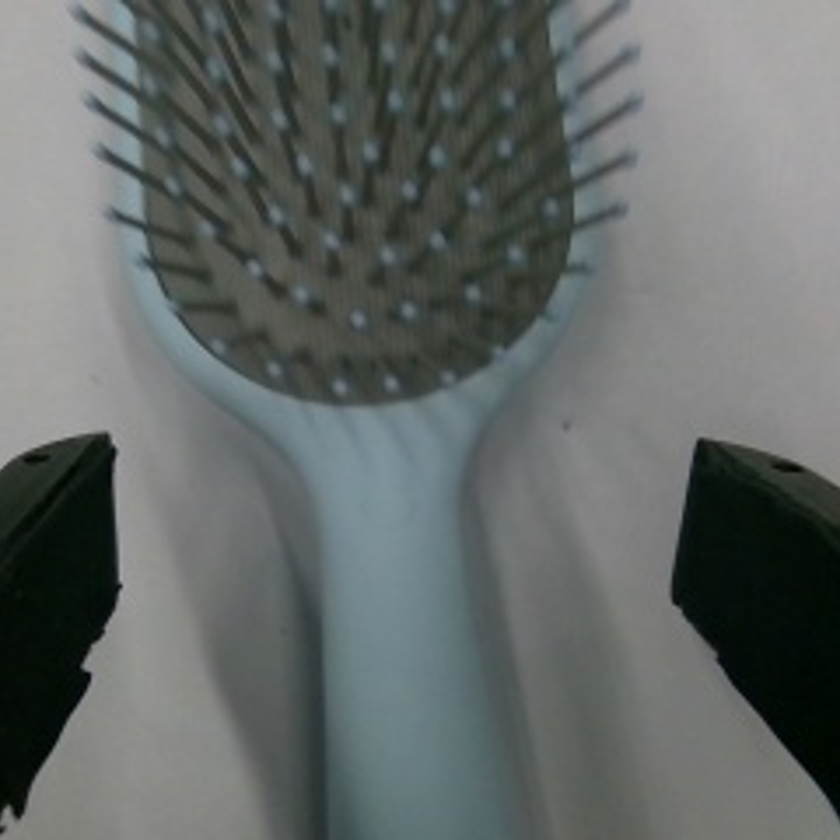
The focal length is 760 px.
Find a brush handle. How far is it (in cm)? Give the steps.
Pixel: (418, 743)
Endpoints: (325, 645), (476, 636)
Apparent size = √((476 − 325)² + (645 − 636)²) = 151 px
Physical size ≈ 1.7 cm
Depth = focal length × physical size / apparent size = 760 × 1.7 / 151 = 8.6 cm
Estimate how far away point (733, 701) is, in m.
0.12
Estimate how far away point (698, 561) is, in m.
0.09
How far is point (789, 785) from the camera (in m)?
0.12
